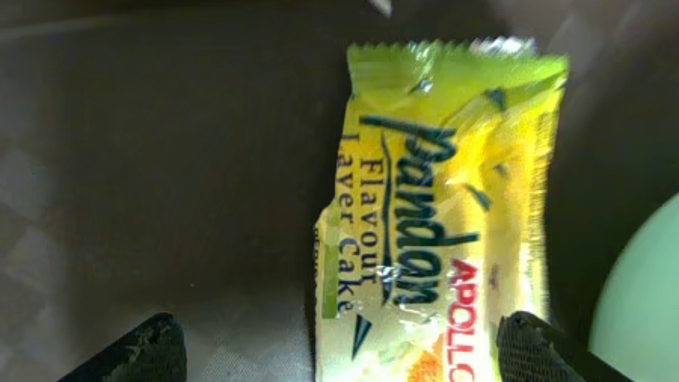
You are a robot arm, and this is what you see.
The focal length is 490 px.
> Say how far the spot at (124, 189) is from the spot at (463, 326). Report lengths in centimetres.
8.1
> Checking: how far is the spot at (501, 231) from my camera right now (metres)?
0.105
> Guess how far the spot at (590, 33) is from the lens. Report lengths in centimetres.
12.0
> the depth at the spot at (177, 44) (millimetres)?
109
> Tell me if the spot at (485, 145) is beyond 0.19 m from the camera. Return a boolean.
False
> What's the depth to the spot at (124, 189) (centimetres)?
11.1
